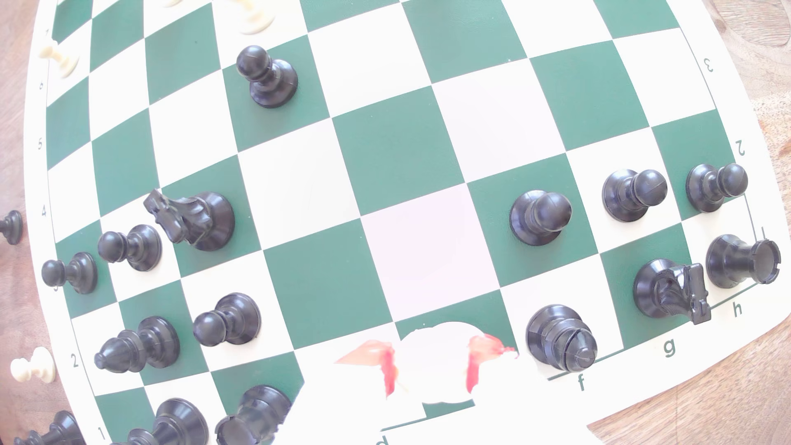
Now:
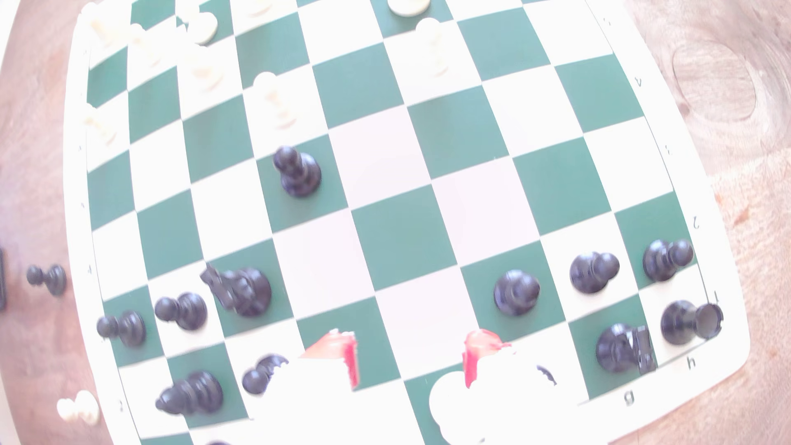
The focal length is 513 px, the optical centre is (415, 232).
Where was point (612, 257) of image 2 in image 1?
[659, 177]
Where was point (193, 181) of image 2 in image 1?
[152, 101]
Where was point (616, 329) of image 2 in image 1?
[657, 265]
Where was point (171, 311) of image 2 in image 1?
[116, 248]
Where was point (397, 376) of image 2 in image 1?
[388, 319]
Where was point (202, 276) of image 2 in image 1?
[145, 202]
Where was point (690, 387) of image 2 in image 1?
[737, 342]
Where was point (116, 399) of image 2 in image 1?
[71, 360]
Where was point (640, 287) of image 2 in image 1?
[684, 217]
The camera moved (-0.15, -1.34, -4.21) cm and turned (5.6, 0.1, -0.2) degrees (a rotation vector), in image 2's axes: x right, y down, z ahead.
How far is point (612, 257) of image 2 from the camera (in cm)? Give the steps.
In image 1: (659, 177)
Lens distortion: too large to triangulate
Depth ≈ 17.8 cm
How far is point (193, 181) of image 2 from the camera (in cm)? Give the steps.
In image 1: (152, 101)
Lens distortion: too large to triangulate
Depth ≈ 22.3 cm
